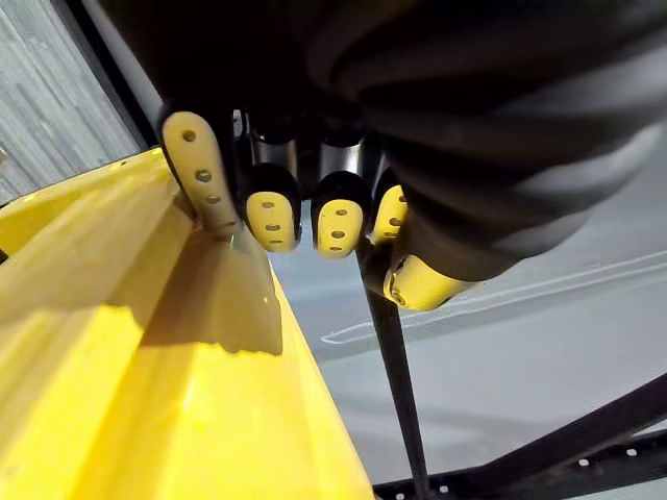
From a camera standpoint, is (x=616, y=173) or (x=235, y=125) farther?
(x=235, y=125)

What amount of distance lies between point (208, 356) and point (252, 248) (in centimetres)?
6.8

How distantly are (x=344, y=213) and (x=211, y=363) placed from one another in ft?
0.179

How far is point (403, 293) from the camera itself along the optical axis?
4.00 inches

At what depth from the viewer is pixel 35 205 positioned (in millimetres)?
126

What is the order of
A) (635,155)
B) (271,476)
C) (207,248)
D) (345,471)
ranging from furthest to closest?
(345,471)
(207,248)
(271,476)
(635,155)

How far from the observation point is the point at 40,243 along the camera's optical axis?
83mm

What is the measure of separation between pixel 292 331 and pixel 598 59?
140mm

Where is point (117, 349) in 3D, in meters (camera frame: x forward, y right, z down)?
(0.060, -0.043, 0.017)

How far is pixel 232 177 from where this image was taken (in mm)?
93

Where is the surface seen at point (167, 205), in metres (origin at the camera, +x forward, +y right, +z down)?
(0.094, -0.052, -0.017)

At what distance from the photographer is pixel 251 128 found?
85 mm

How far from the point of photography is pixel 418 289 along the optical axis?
96 millimetres

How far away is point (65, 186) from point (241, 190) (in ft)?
0.296

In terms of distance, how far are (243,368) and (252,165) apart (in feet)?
0.190

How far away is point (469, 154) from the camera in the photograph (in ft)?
0.177

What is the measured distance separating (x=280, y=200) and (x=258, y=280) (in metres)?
0.047

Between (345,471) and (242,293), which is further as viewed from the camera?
(345,471)

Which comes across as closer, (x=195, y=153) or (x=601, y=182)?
(x=601, y=182)

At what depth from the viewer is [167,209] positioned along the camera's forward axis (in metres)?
0.093

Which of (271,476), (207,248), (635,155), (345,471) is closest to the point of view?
(635,155)

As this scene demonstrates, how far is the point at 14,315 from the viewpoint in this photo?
60 mm

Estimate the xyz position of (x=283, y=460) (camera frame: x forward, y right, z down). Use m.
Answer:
(0.089, -0.016, 0.056)
